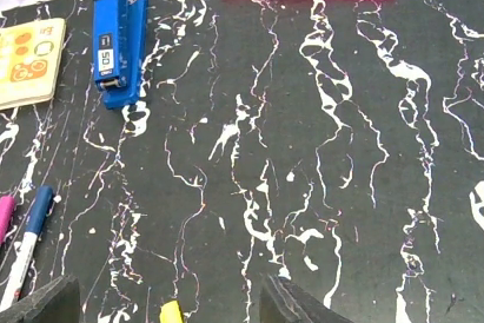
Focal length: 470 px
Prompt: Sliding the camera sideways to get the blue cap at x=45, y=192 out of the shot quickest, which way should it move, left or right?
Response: Right.

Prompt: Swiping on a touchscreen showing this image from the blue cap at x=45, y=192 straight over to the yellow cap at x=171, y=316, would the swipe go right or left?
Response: Right.

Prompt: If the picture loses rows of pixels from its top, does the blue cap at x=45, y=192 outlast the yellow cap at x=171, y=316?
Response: No.

